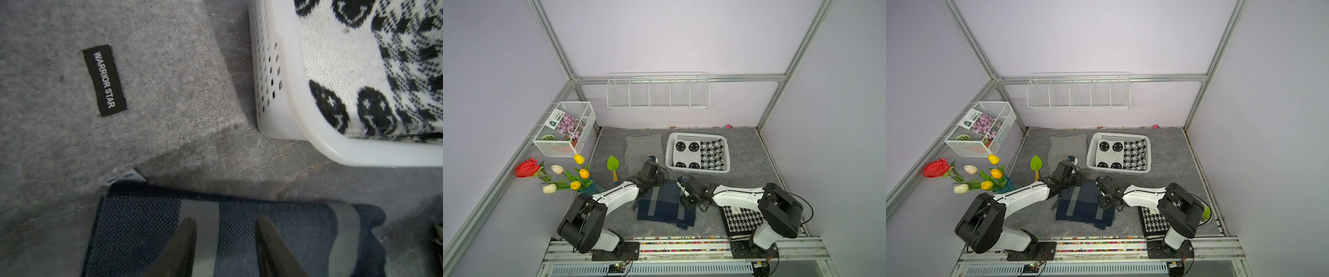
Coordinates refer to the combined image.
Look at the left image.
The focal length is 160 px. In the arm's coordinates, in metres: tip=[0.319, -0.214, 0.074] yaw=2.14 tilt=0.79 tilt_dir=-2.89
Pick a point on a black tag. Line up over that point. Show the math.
Black tag: pixel (103, 80)
Spot straight below the gripper: (217, 219)
Gap right in the picture ≈ -0.082 m
Gap up in the picture ≈ 0.088 m
Picture right, in the arm's axes = (cos(yaw), sin(yaw)) = (cos(2.14), sin(2.14)) = (-0.539, 0.842)
Picture up, in the arm's axes = (-sin(yaw), cos(yaw)) = (-0.842, -0.539)
Move = gap right · picture right + gap up · picture up = -0.082 · (-0.539, 0.842) + 0.088 · (-0.842, -0.539) = (-0.030, -0.116) m
Target = tip + move = (0.319, -0.214) + (-0.030, -0.116) = (0.289, -0.330) m
Length of the move = √((-0.030)² + (-0.116)²) = 0.120 m
Already lined up (within 0.02 m)? 0.120 ≥ 0.02, so no
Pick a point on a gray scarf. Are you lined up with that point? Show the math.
Gray scarf: pixel (156, 100)
Spot straight below the gripper: (217, 219)
Gap right in the picture ≈ -0.046 m
Gap up in the picture ≈ 0.076 m
Picture right, in the arm's axes = (cos(yaw), sin(yaw)) = (cos(2.14), sin(2.14)) = (-0.539, 0.842)
Picture up, in the arm's axes = (-sin(yaw), cos(yaw)) = (-0.842, -0.539)
Move = gap right · picture right + gap up · picture up = -0.046 · (-0.539, 0.842) + 0.076 · (-0.842, -0.539) = (-0.039, -0.080) m
Target = tip + move = (0.319, -0.214) + (-0.039, -0.080) = (0.280, -0.294) m
Length of the move = √((-0.039)² + (-0.080)²) = 0.089 m
Lined up (within 0.02 m)? 0.089 ≥ 0.02, so no
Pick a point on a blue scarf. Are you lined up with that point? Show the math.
Blue scarf: pixel (139, 235)
Spot straight below the gripper: (217, 219)
Gap right in the picture ≈ -0.051 m
Gap up in the picture ≈ -0.011 m
Picture right, in the arm's axes = (cos(yaw), sin(yaw)) = (cos(2.14), sin(2.14)) = (-0.539, 0.842)
Picture up, in the arm's axes = (-sin(yaw), cos(yaw)) = (-0.842, -0.539)
Move = gap right · picture right + gap up · picture up = -0.051 · (-0.539, 0.842) + (-0.011) · (-0.842, -0.539) = (0.037, -0.037) m
Target = tip + move = (0.319, -0.214) + (0.037, -0.037) = (0.356, -0.251) m
Length of the move = √(0.037² + (-0.037)²) = 0.052 m
Lined up (within 0.02 m)? 0.052 ≥ 0.02, so no
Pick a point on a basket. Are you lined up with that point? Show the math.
Basket: pixel (270, 71)
Spot straight below the gripper: (217, 219)
Gap right in the picture ≈ 0.043 m
Gap up in the picture ≈ 0.110 m
Picture right, in the arm's axes = (cos(yaw), sin(yaw)) = (cos(2.14), sin(2.14)) = (-0.539, 0.842)
Picture up, in the arm's axes = (-sin(yaw), cos(yaw)) = (-0.842, -0.539)
Move = gap right · picture right + gap up · picture up = 0.043 · (-0.539, 0.842) + 0.110 · (-0.842, -0.539) = (-0.116, -0.023) m
Target = tip + move = (0.319, -0.214) + (-0.116, -0.023) = (0.203, -0.237) m
Length of the move = √((-0.116)² + (-0.023)²) = 0.118 m
Lined up (within 0.02 m)? 0.118 ≥ 0.02, so no
